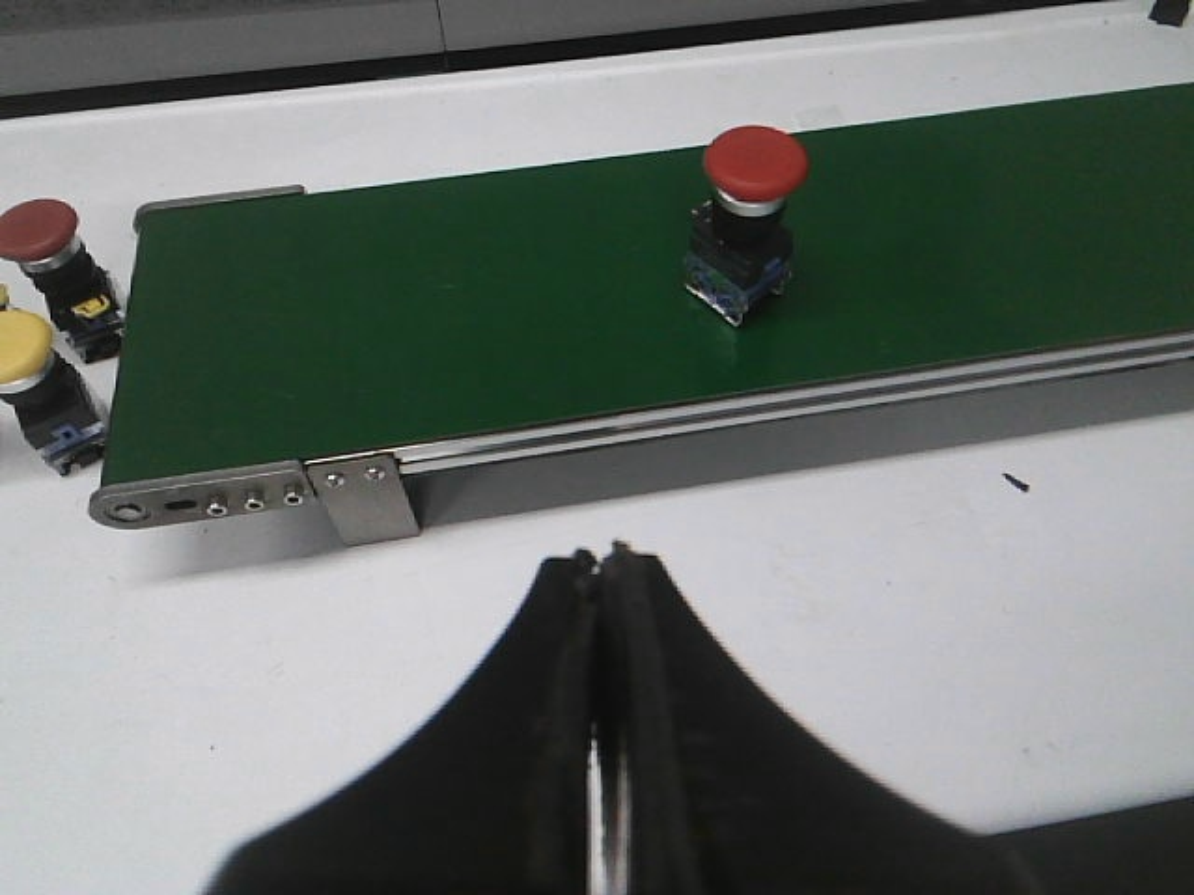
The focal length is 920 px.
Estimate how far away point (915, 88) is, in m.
0.602
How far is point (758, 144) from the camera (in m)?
0.355
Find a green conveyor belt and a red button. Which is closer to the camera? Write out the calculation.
Green conveyor belt: pixel (305, 327), depth ≈ 39.5 cm
Red button: pixel (756, 163), depth ≈ 34.8 cm
Depths: 34.8 < 39.5
Closer: red button
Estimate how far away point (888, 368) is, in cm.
38.2
